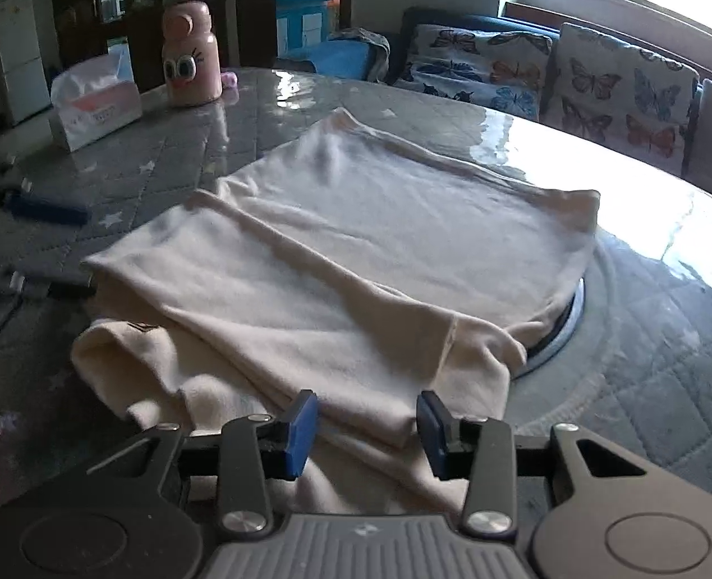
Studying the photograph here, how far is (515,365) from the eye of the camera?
19.1 centimetres

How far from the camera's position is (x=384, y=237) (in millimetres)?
281

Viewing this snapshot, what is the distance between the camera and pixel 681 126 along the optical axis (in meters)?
1.144

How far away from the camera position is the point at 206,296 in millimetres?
206

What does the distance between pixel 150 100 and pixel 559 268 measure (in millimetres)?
623

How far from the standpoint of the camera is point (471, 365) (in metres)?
0.181

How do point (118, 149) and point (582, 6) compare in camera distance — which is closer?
point (118, 149)

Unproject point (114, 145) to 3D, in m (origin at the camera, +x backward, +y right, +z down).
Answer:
(-0.426, -0.294, -0.176)

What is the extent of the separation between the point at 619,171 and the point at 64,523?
1.717 feet

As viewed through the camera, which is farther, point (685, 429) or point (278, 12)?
point (278, 12)

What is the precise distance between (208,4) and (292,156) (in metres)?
2.657

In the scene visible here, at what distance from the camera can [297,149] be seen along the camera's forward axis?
36.7 cm

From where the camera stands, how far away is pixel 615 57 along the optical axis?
1.187 metres

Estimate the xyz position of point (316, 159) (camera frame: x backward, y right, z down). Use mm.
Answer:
(-364, -36, -117)

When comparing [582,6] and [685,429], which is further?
[582,6]

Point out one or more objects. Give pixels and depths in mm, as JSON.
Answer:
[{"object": "cream knit garment", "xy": [366, 258], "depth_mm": 264}]

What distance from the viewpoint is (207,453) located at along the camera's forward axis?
8.4cm

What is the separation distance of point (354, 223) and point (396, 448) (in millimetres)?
179
